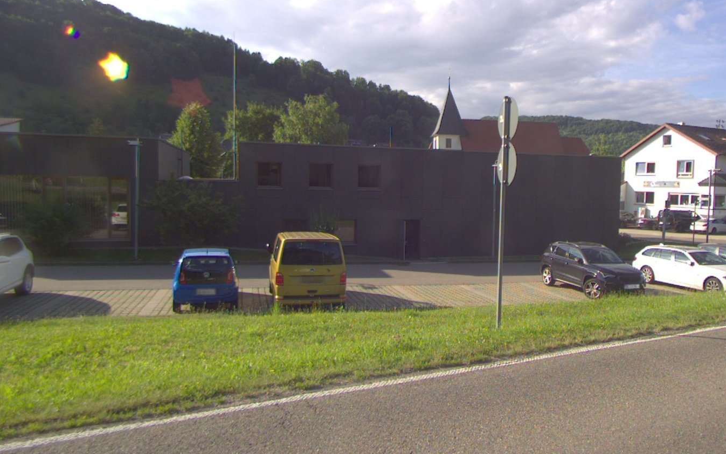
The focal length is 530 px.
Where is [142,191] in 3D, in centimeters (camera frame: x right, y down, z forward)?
(-1011, -160, 2547)

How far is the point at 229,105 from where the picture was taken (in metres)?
75.1

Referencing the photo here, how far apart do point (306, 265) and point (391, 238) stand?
1512cm

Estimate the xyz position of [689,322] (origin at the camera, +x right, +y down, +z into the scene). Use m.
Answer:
(4.49, 1.27, 6.97)

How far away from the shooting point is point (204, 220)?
23.9 meters

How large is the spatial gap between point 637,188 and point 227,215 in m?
50.1

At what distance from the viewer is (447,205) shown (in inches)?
1134

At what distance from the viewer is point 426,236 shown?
28.7m

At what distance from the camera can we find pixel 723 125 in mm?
55244

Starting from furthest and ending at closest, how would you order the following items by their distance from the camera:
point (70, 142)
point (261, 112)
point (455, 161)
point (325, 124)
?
point (261, 112)
point (325, 124)
point (455, 161)
point (70, 142)

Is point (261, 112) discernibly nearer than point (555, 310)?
No

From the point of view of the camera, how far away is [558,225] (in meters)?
30.4

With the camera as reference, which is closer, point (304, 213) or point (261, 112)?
point (304, 213)

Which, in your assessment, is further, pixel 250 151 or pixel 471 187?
pixel 471 187

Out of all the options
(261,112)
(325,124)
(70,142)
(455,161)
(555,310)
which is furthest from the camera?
(261,112)

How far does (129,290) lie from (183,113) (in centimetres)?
4075

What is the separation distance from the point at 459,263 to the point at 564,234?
408 inches

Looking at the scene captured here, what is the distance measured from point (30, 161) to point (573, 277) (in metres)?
23.0

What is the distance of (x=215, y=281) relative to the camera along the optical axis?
14.0 metres

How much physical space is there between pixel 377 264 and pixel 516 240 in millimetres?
10491

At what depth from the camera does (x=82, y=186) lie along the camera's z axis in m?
33.7

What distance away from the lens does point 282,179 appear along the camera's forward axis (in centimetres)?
2673

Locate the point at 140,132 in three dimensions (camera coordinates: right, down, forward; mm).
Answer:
(-10111, -4187, 25168)
